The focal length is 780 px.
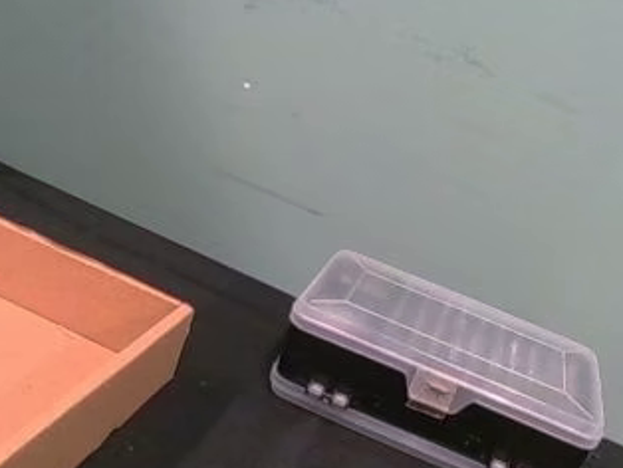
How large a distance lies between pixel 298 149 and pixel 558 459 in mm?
457

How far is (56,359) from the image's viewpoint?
353mm

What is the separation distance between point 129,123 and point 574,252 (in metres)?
0.451

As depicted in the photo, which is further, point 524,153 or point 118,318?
point 524,153

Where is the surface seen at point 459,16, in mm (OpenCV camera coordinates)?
(123, -180, 666)

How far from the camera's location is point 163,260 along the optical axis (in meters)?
0.472

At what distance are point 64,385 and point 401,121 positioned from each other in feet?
1.467

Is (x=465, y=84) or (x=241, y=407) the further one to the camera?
(x=465, y=84)

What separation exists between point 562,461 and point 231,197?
50.1 cm

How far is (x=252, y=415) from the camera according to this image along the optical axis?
14.30 inches

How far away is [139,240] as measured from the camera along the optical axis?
19.10 inches

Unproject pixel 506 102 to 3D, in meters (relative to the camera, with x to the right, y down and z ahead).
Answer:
(0.166, -0.111, 0.671)

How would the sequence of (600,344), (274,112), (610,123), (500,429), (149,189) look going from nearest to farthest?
1. (500,429)
2. (610,123)
3. (600,344)
4. (274,112)
5. (149,189)

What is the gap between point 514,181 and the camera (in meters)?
0.687

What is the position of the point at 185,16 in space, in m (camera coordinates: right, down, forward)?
(-0.118, -0.202, 0.752)

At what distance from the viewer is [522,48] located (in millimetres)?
655

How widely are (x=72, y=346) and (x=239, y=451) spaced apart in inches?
3.78

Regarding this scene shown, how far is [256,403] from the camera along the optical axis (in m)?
0.372

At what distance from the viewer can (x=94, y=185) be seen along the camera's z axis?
0.847 metres

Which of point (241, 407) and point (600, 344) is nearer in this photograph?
point (241, 407)

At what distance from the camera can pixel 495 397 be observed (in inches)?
13.91

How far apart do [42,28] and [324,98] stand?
12.14 inches

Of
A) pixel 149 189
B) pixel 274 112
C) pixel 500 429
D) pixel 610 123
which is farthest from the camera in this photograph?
pixel 149 189
